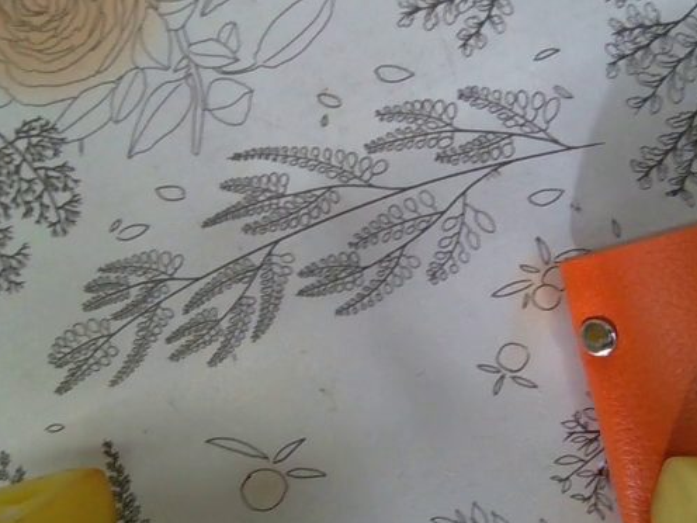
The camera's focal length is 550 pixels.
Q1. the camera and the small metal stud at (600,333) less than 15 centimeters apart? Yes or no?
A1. yes

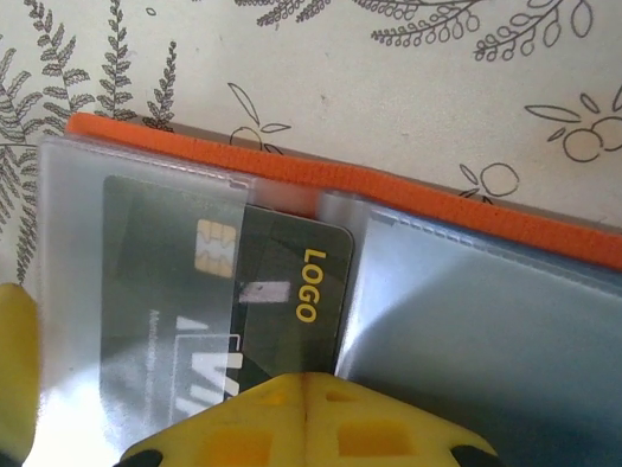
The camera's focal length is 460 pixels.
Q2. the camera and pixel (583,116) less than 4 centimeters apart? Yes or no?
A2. no

